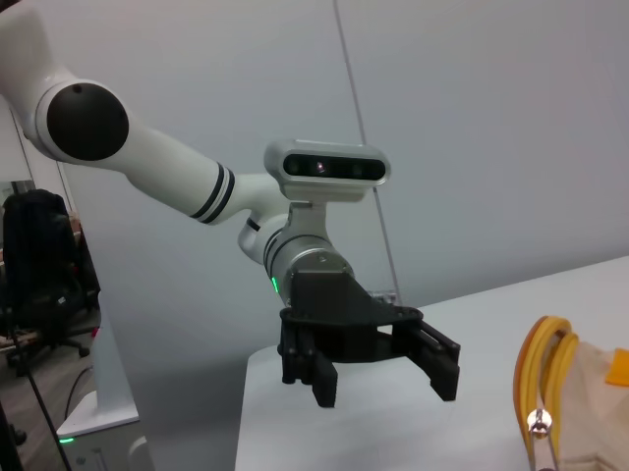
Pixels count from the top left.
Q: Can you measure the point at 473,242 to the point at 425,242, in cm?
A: It's about 7.2 centimeters.
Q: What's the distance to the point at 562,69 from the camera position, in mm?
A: I'd estimate 857 millimeters.
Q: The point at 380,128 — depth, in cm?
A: The depth is 85.3 centimeters.
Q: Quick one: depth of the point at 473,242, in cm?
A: Depth: 88.8 centimeters.
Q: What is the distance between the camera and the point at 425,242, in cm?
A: Its depth is about 88.4 centimeters.
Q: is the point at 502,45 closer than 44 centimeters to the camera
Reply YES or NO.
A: NO.
